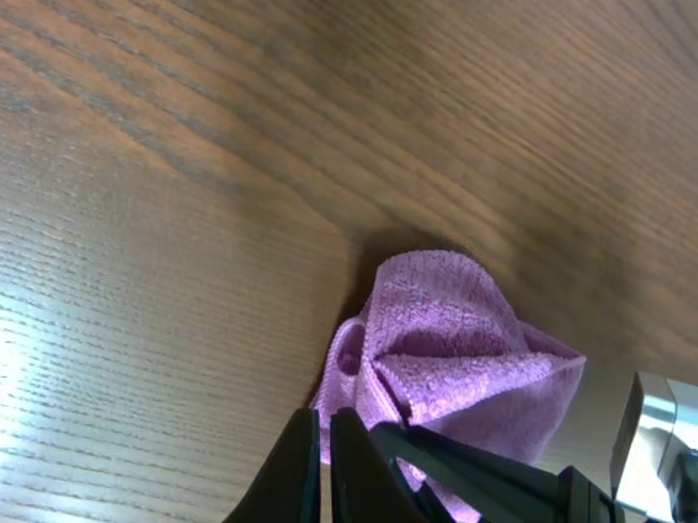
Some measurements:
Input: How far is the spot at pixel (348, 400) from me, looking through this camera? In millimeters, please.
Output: 237mm.
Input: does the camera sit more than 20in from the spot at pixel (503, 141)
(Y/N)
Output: N.
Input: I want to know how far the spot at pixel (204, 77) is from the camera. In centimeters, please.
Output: 20.9cm.
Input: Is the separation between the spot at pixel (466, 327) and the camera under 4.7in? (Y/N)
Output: N.
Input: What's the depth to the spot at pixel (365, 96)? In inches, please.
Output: 9.5in.
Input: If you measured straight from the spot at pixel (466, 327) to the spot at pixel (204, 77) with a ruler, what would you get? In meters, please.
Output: 0.166m.
